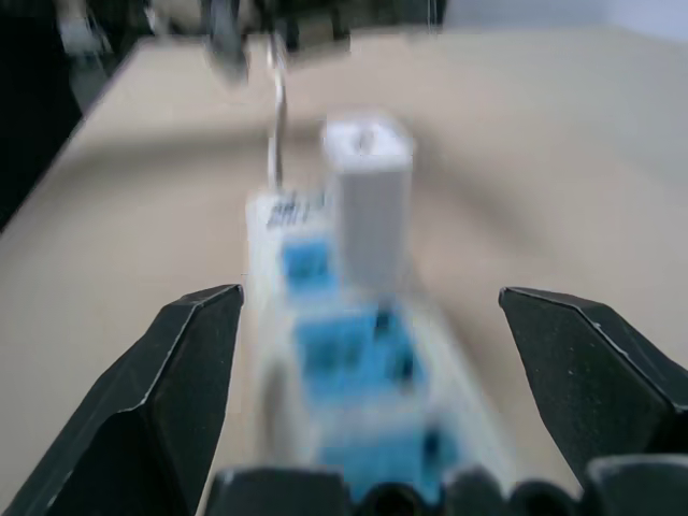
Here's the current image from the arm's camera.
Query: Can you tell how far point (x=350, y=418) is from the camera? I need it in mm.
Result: I'd estimate 107 millimetres.
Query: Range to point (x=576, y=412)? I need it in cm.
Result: 7.5 centimetres or so.
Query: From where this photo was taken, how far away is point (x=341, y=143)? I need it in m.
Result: I'd say 0.117 metres.
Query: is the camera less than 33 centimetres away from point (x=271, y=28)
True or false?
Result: True
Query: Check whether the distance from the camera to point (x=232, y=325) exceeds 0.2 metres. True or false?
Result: False
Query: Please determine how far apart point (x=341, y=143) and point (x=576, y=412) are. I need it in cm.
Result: The distance is about 8.4 centimetres.
